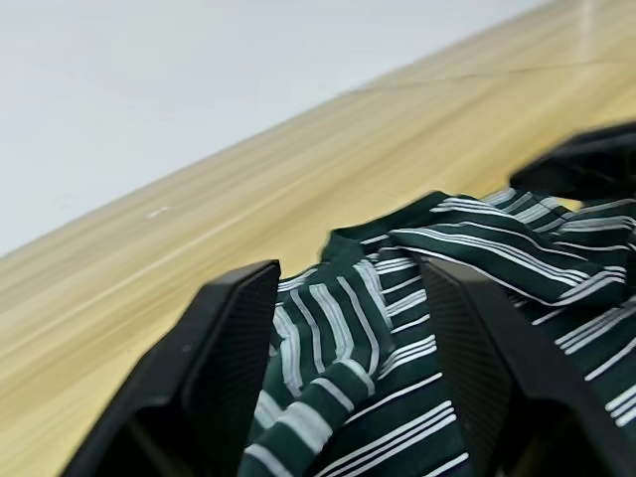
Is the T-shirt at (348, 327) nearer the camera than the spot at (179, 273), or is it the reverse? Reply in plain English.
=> Going with the T-shirt at (348, 327).
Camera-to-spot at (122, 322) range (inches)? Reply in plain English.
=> The spot at (122, 322) sits about 11 in away.
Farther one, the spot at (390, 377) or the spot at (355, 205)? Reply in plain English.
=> The spot at (355, 205) is the farther one.
